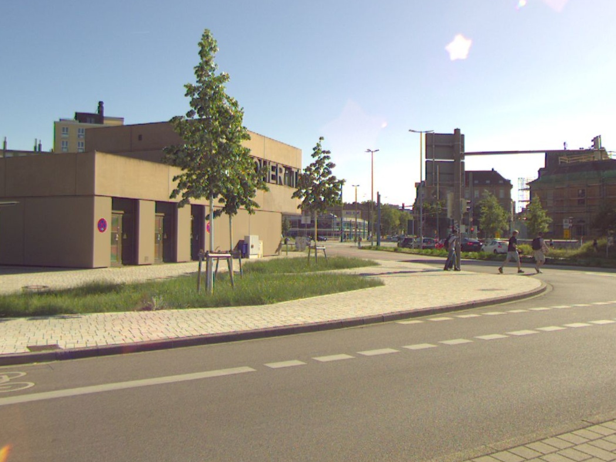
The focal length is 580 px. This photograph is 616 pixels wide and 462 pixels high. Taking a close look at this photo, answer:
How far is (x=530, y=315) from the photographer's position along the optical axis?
33.8 ft

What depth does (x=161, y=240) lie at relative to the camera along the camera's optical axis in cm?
2774

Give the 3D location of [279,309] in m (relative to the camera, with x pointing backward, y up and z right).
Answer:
(-10.48, -1.37, -0.52)

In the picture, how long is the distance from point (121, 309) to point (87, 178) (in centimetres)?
1364

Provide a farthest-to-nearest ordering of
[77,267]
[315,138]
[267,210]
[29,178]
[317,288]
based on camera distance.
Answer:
[267,210], [315,138], [29,178], [77,267], [317,288]

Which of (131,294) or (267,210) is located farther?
(267,210)

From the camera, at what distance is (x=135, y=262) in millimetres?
24060

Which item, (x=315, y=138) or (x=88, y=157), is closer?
(x=88, y=157)

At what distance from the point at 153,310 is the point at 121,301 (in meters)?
1.53

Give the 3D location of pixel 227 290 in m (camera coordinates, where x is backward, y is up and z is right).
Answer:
(-12.17, -1.21, -1.71)

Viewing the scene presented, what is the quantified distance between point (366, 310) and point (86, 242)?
1594 cm

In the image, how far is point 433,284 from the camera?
52.9 ft

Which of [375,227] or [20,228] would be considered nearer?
[20,228]

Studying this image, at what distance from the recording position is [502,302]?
40.8 feet

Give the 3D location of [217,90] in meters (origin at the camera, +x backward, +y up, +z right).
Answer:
(-13.44, 3.17, -2.15)

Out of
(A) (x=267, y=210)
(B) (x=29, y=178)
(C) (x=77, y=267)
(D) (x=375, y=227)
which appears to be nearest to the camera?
(C) (x=77, y=267)

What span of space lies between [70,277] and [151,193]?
8345mm

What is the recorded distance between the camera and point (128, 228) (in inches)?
993

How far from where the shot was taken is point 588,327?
904cm

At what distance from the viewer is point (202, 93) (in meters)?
13.8

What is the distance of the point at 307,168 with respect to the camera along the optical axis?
25.9 meters

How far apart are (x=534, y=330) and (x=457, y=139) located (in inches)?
766

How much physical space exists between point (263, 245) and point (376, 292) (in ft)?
80.2
